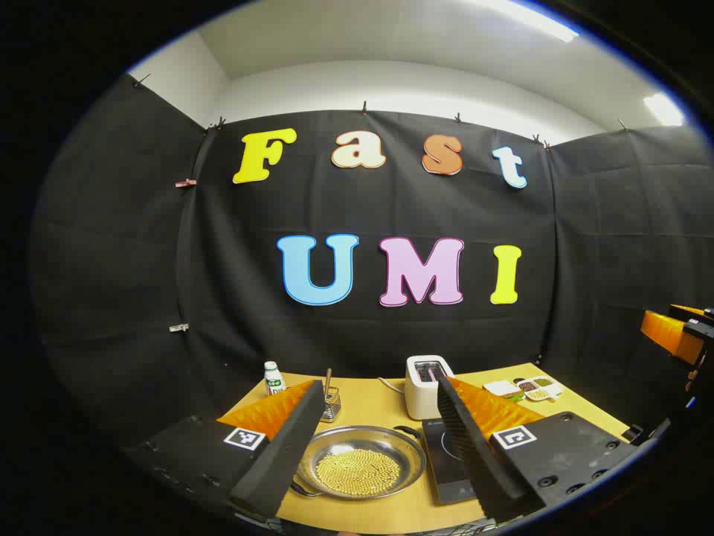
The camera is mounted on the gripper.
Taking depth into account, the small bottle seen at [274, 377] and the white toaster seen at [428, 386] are 17 inches apart.
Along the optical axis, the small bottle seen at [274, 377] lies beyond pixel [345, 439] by 6 inches.
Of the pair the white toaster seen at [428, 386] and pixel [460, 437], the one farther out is the white toaster seen at [428, 386].
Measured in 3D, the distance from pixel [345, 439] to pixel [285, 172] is 45 inches.
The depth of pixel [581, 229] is 30 inches.
